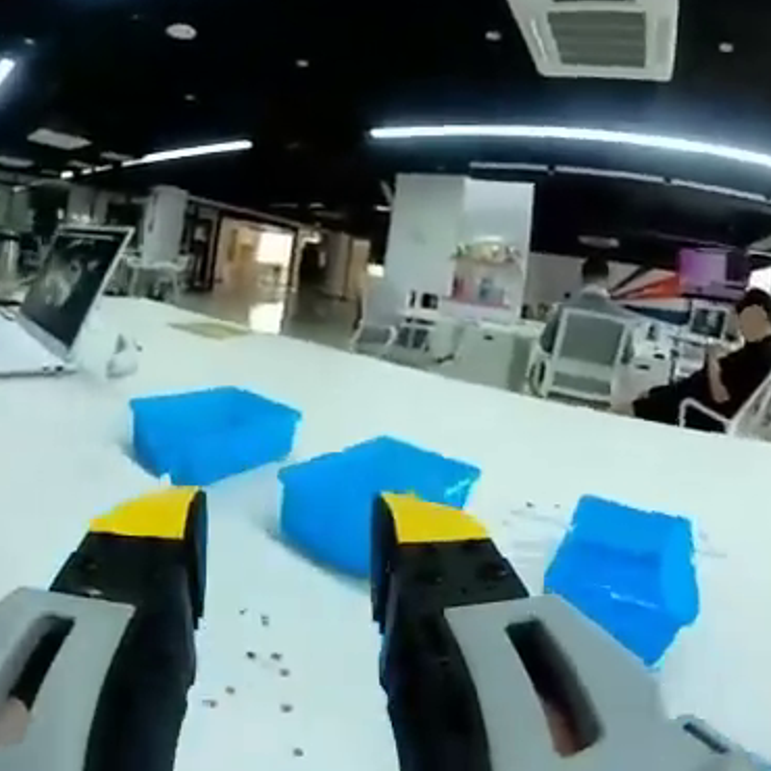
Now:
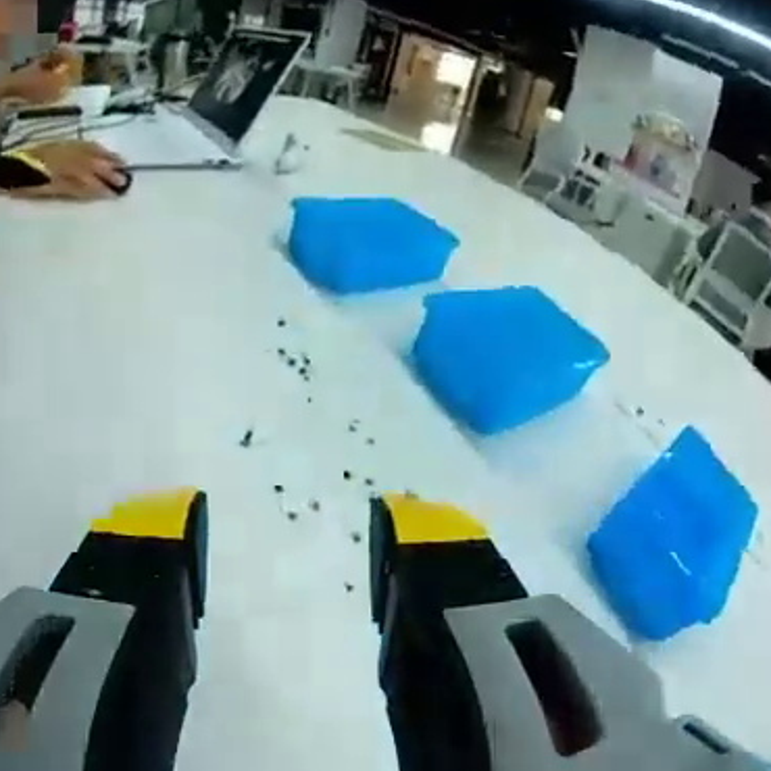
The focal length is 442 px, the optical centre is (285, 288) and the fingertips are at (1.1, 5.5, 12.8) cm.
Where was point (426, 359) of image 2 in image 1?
[295, 530]
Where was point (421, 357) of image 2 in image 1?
[291, 529]
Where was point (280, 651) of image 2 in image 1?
out of view
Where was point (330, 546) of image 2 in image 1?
[255, 717]
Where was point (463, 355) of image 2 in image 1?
[332, 515]
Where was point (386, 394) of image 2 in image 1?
[267, 573]
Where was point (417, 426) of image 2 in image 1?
[307, 594]
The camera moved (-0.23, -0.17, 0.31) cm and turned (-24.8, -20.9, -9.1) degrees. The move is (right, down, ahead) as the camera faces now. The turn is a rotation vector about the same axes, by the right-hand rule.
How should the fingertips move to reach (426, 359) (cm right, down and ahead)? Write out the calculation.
In image 1: (295, 530)
Lens distortion: too large to triangulate
Estimated depth ≈ 34.5 cm
Right of the camera ≈ 11.5 cm
Down from the camera ≈ 5.8 cm
Offset = (right, down, depth) − fingertips = (11.5, 5.8, 34.5) − (1.1, 5.5, 12.8) = (10.4, 0.3, 21.7) cm
Is that point where the fingertips would close? no
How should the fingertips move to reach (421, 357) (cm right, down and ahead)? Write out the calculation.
In image 1: (291, 529)
Lens distortion: too large to triangulate
Estimated depth ≈ 35.1 cm
Right of the camera ≈ 11.3 cm
Down from the camera ≈ 5.7 cm
Offset = (right, down, depth) − fingertips = (11.3, 5.7, 35.1) − (1.1, 5.5, 12.8) = (10.2, 0.2, 22.3) cm
Is that point where the fingertips would close? no
